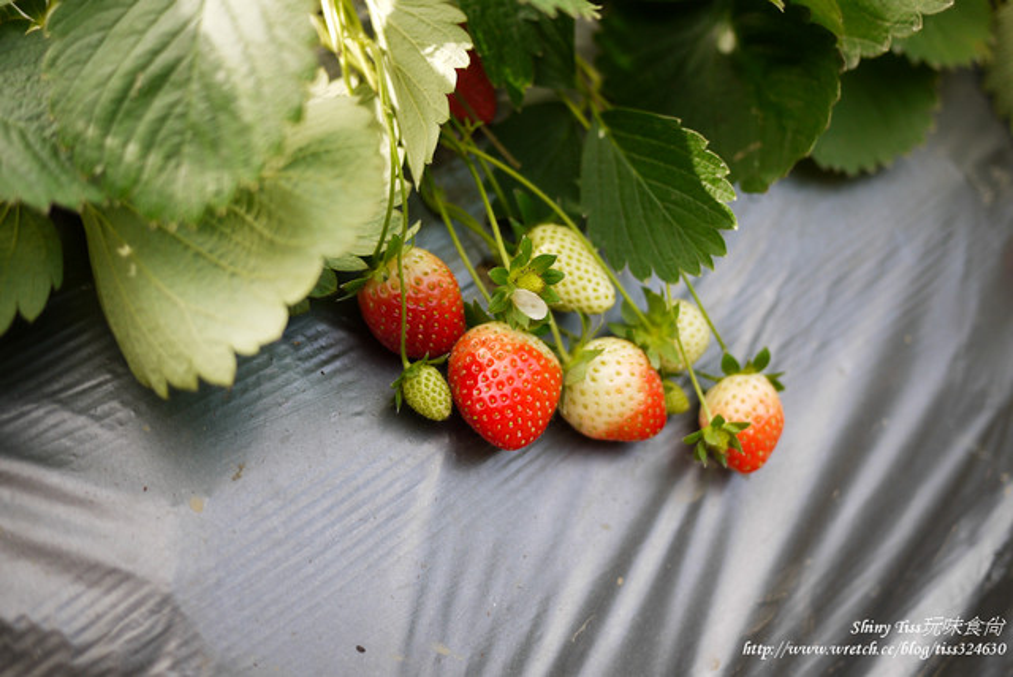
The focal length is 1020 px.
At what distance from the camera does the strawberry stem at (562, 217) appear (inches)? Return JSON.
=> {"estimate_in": 12.1}
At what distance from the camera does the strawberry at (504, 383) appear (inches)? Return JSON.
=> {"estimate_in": 10.6}
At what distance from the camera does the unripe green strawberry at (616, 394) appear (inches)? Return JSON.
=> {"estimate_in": 11.2}
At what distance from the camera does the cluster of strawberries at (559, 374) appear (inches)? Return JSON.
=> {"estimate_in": 11.1}
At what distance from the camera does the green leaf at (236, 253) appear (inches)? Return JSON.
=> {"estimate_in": 9.4}
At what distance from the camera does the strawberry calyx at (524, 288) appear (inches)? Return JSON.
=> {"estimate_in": 10.8}
